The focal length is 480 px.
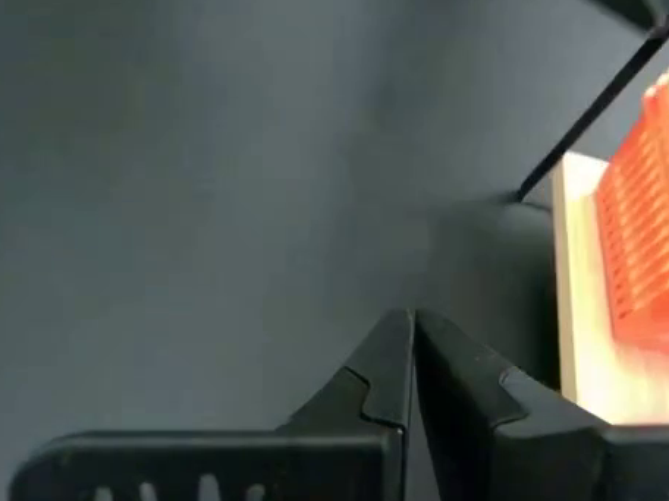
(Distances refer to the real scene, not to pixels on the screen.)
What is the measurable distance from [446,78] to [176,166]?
7.38 inches

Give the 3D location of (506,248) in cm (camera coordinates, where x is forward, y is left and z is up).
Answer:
(26.8, -9.9, 0.1)

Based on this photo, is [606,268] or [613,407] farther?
[606,268]

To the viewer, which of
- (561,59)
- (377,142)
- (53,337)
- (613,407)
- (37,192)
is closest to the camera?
(613,407)

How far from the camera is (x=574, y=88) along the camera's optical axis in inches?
13.51

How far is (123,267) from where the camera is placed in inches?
9.07

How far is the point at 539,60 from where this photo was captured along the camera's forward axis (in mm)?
350

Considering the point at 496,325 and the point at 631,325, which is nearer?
the point at 631,325

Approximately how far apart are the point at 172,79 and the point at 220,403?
0.186 meters

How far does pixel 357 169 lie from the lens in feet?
0.910

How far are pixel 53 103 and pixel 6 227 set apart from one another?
0.075 metres

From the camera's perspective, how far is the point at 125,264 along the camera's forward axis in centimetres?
23.1

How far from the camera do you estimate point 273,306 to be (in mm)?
232

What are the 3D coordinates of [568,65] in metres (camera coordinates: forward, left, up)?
(0.353, -0.180, 0.143)

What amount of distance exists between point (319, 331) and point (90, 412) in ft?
0.325

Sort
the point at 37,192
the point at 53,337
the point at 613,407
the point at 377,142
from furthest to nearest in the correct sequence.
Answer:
the point at 377,142 → the point at 37,192 → the point at 53,337 → the point at 613,407

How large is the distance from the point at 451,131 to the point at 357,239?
0.347ft

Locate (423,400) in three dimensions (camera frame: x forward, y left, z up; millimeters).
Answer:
(92, -17, -29)

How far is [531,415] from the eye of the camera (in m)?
0.060

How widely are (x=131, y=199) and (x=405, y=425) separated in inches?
8.69

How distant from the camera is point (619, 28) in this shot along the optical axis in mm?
387

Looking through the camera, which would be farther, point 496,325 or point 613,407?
point 496,325

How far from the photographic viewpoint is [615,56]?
14.53 inches
